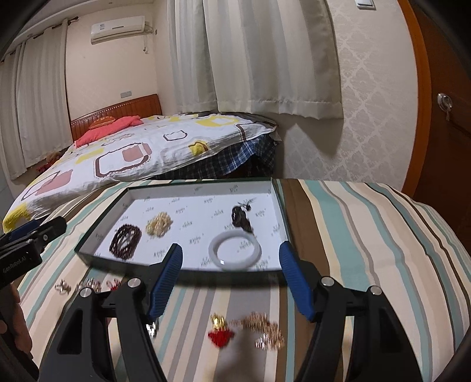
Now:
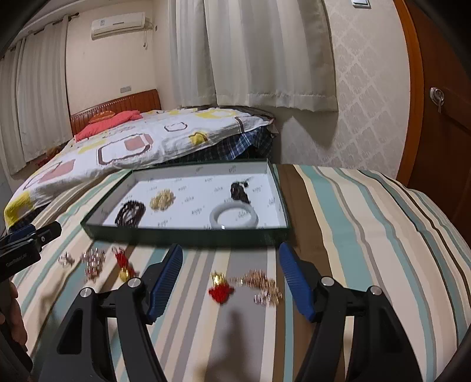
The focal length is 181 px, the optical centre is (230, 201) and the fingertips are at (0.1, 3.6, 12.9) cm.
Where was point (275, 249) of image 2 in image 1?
[279, 288]
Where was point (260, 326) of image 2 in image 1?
[262, 368]
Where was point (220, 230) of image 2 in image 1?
[219, 269]
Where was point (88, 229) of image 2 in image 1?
[82, 257]
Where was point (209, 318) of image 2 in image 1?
[209, 361]
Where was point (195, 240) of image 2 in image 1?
[194, 276]
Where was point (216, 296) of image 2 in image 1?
[216, 340]
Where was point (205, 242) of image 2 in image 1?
[203, 279]
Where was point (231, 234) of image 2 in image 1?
[232, 273]
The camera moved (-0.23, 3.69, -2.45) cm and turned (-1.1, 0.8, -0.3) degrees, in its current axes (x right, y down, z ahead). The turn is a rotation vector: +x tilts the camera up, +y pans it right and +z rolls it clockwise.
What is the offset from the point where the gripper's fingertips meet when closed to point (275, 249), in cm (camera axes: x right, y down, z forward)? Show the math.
Same point in image 1: (279, 288)
Lens distortion: too large to triangulate
Depth by eye ≈ 21.5 cm
Right of the camera ≈ 5.6 cm
Down from the camera ≈ 6.0 cm
From the fingertips = (right, down, depth) − fingertips = (5.6, 6.0, 21.5) − (0.1, 3.6, 12.9) = (5.5, 2.4, 8.6) cm
Would the fingertips close on that exact spot? no
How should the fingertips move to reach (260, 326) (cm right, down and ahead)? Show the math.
Same point in image 1: (262, 368)
Lens distortion: too large to triangulate
Depth by eye ≈ 13.6 cm
Right of the camera ≈ 2.8 cm
Down from the camera ≈ 11.5 cm
From the fingertips = (right, down, depth) − fingertips = (2.8, 11.5, 13.6) − (0.1, 3.6, 12.9) = (2.7, 7.9, 0.7) cm
Would the fingertips close on that exact spot? no
